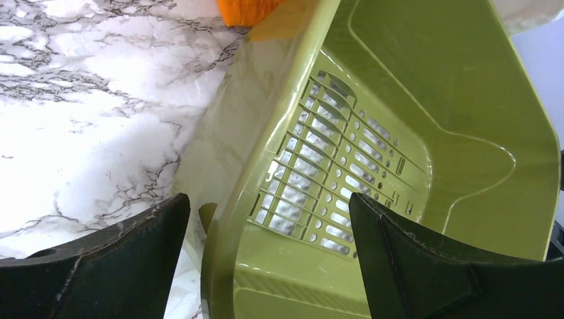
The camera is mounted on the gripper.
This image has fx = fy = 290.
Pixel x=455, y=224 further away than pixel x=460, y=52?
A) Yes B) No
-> A
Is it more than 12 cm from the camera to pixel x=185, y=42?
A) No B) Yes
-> B
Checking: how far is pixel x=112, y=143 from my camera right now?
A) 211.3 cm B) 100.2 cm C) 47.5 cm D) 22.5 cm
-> D
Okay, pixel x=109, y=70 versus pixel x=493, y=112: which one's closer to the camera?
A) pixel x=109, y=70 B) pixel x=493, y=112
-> A
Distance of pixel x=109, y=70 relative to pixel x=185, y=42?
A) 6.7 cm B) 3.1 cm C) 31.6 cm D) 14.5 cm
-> A
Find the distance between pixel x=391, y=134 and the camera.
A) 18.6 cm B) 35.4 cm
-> B
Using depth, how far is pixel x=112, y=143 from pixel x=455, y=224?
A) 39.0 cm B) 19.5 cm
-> A
